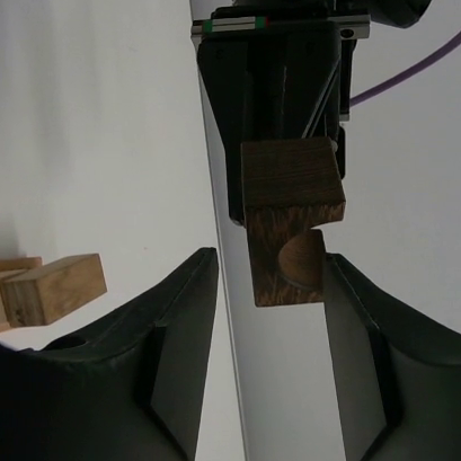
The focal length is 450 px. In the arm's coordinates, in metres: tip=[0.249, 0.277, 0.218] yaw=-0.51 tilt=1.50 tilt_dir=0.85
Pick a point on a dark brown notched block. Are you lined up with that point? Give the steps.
Dark brown notched block: pixel (292, 180)
Spot straight below the gripper: (265, 262)
Offset right in the image ≈ -0.020 m (measured in the arm's xy plane; from this camera angle, the point appears right of the landing spot)
Offset up in the image ≈ 0.017 m
Image right, in the arm's axes = (cos(yaw), sin(yaw)) = (cos(-0.51), sin(-0.51)) = (0.873, -0.488)
Image up, in the arm's axes = (-sin(yaw), cos(yaw)) = (0.488, 0.873)
Move = offset right · image right + offset up · image up = -0.020 · (0.873, -0.488) + 0.017 · (0.488, 0.873) = (-0.009, 0.025) m
Goal = tip + move = (0.249, 0.277) + (-0.009, 0.025) = (0.240, 0.302) m
Length of the move = √((-0.009)² + 0.025²) = 0.027 m
Lined up (within 0.02 m)? 0.027 ≥ 0.02, so no
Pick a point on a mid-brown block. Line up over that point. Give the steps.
Mid-brown block: pixel (46, 293)
Spot straight below the gripper: (265, 262)
Offset right in the image ≈ 0.069 m (measured in the arm's xy plane; from this camera angle, the point appears left of the landing spot)
Offset up in the image ≈ 0.025 m (measured in the arm's xy plane; from this camera angle, the point appears below the landing spot)
Image right, in the arm's axes = (cos(yaw), sin(yaw)) = (cos(-0.51), sin(-0.51)) = (0.873, -0.488)
Image up, in the arm's axes = (-sin(yaw), cos(yaw)) = (0.488, 0.873)
Move = offset right · image right + offset up · image up = 0.069 · (0.873, -0.488) + 0.025 · (0.488, 0.873) = (0.072, -0.012) m
Goal = tip + move = (0.249, 0.277) + (0.072, -0.012) = (0.321, 0.265) m
Length of the move = √(0.072² + (-0.012)²) = 0.073 m
Lined up before the move (within 0.02 m)? 0.073 ≥ 0.02, so no
